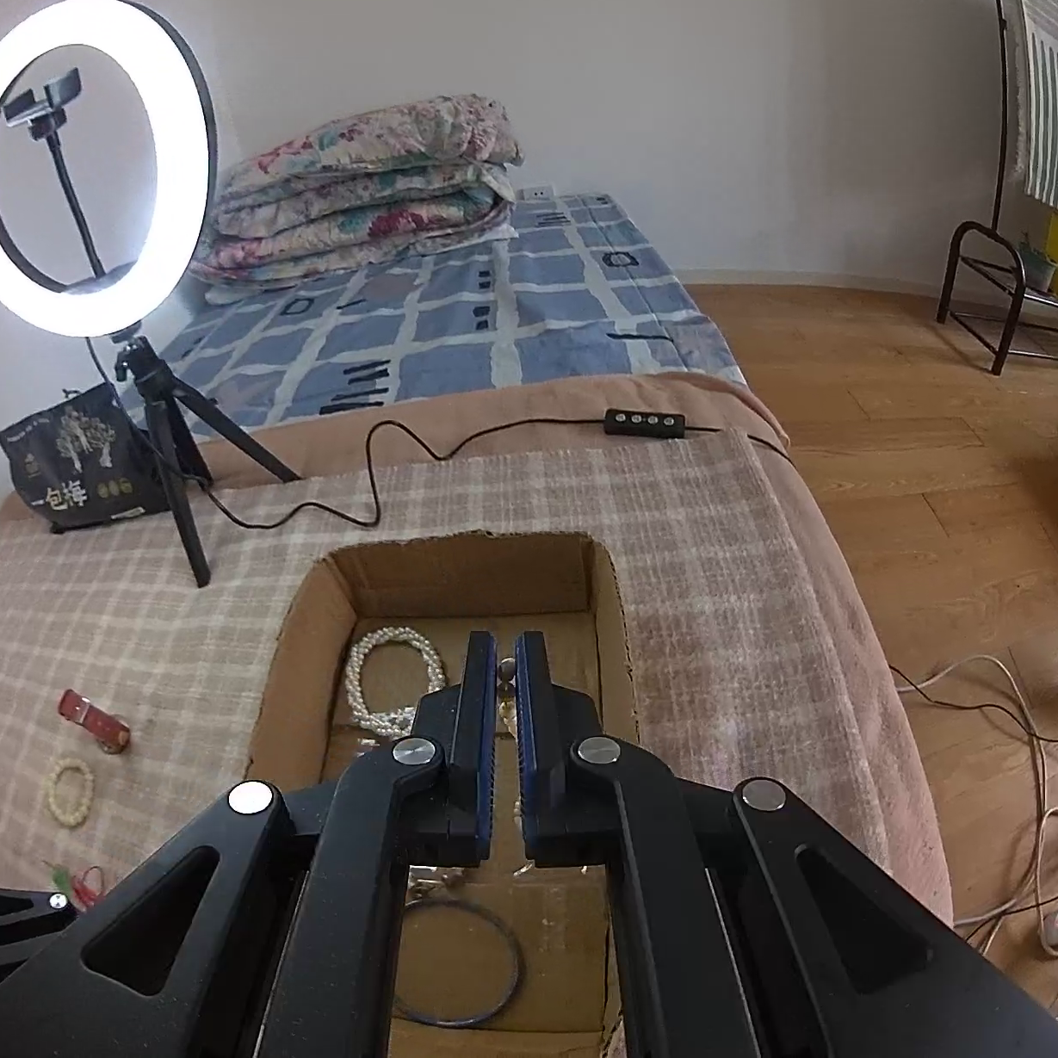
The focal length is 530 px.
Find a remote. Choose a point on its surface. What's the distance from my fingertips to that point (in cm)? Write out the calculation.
Where the fingertips would meet: at (509, 656), depth ≈ 12.9 cm
Remote: at (646, 423), depth ≈ 42.1 cm
Ahead = object depth − fingertip depth = 42.1 − 12.9 = 29.2 cm
Right of the fingertips ≈ 11.5 cm
Down from the fingertips ≈ -10.8 cm
Straight-line distance = √(ahead² + right² + down²) = √(29.2² + 11.5² + (-10.8)²) = 33.2 cm
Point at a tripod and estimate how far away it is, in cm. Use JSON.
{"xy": [158, 410], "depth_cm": 33.9}
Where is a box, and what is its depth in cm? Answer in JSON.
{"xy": [310, 620], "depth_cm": 27.6}
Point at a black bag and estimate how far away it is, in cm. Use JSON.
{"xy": [73, 465], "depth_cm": 41.4}
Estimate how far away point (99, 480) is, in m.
0.423
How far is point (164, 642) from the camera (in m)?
0.336
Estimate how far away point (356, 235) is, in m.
0.911
